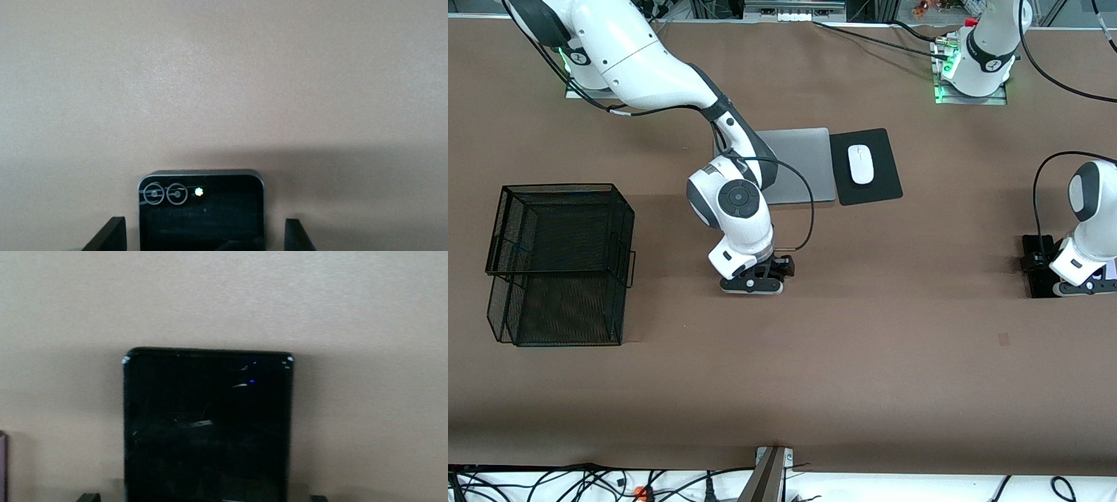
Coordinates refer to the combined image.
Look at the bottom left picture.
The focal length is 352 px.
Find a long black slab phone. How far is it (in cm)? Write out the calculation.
Pixel: (206, 461)
Endpoints: (124, 465), (288, 465)
Span in pixels = 288 - 124 = 164 px
Actual span ≈ 7.0 cm
Distance from the camera = focal length * actual span / span in pixels = 352 * 7.0 / 164 = 15.0 cm
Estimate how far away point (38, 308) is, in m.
0.156
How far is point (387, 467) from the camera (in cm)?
15.4
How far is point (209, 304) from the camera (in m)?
0.150
